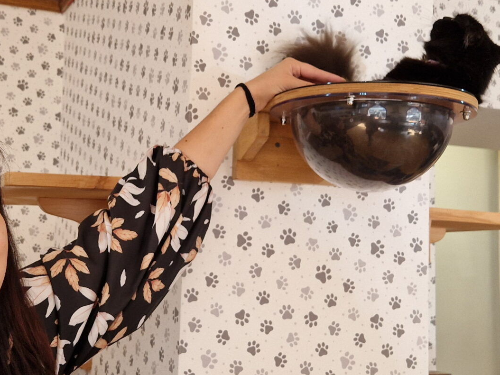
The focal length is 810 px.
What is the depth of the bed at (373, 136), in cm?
127.2
